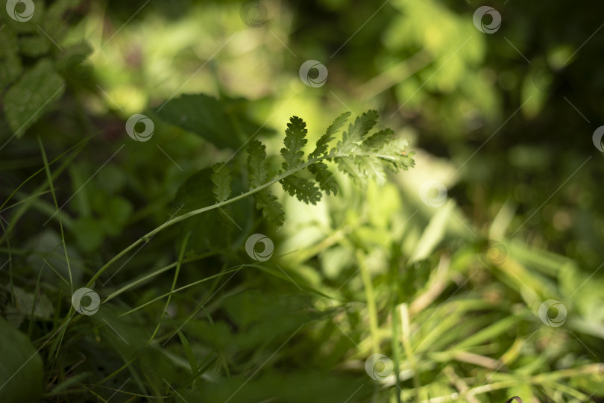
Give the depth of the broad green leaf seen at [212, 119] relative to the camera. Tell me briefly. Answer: 33.4 cm.
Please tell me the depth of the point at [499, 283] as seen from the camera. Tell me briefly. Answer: Close to 42.2 cm.
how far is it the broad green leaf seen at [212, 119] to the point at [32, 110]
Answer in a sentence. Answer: I get 10.2 cm.
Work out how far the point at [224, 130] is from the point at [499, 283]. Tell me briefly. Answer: About 24.3 cm, straight-line.
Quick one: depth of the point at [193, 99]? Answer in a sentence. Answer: It's 33.0 cm away.
